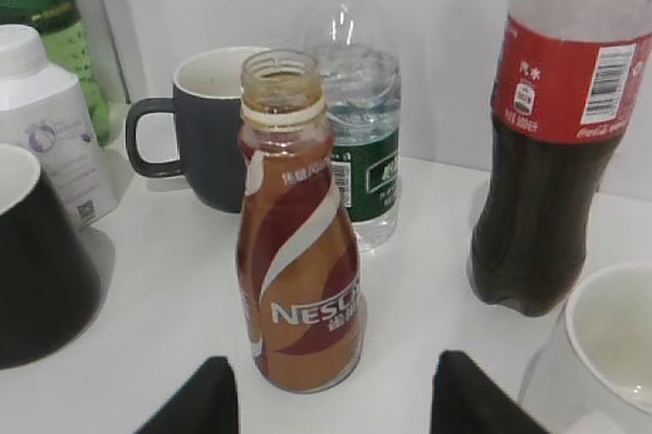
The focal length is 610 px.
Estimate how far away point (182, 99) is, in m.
0.392
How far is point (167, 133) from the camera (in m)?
0.508
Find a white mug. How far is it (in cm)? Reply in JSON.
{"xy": [635, 381], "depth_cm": 28.7}
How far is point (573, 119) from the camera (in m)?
0.271
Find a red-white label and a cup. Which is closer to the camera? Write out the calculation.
Red-white label: pixel (562, 90), depth: about 26.3 cm
Cup: pixel (18, 275), depth: about 30.6 cm
Depths: 26.3 < 30.6
Closer: red-white label
